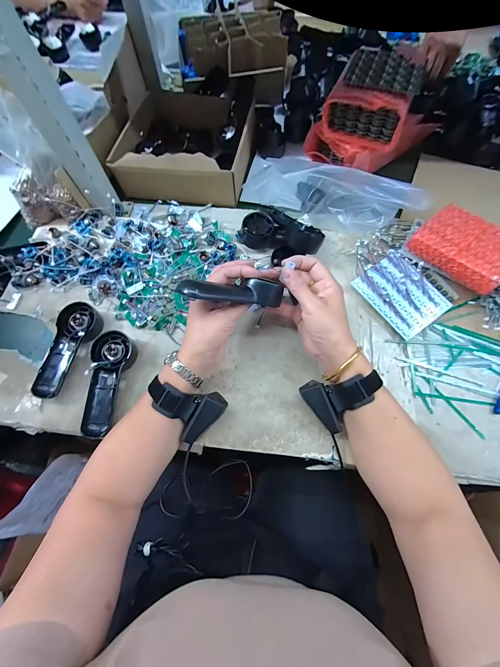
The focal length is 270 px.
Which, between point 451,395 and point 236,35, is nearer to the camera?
point 451,395

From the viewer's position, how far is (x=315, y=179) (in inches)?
18.33

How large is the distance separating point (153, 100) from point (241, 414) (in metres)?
0.685

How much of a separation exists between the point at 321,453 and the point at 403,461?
101 millimetres

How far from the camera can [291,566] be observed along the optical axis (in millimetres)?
361

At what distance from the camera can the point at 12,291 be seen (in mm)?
481

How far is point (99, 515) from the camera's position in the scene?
0.291m

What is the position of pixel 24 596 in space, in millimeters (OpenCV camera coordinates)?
(-188, 219, 225)

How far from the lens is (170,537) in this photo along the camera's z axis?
0.423 m

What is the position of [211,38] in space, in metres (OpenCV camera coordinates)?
(-0.086, -0.653, 0.598)

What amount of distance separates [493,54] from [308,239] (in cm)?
82.5

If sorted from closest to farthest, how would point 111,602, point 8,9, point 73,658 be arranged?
point 73,658 → point 111,602 → point 8,9

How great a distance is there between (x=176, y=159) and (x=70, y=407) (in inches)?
17.52

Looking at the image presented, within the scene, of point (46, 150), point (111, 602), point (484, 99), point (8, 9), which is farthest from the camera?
point (484, 99)

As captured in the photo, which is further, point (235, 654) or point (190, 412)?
point (190, 412)

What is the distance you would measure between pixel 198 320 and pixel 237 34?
70.5 cm

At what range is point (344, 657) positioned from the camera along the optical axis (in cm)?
20.0

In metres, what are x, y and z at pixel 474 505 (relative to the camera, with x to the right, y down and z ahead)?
(0.335, 0.257, 0.404)

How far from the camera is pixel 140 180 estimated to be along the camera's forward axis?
53.0 centimetres

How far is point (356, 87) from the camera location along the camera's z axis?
1.517ft

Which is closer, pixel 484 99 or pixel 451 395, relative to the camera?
pixel 451 395

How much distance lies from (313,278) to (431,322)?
0.214m

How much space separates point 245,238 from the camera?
48.6cm
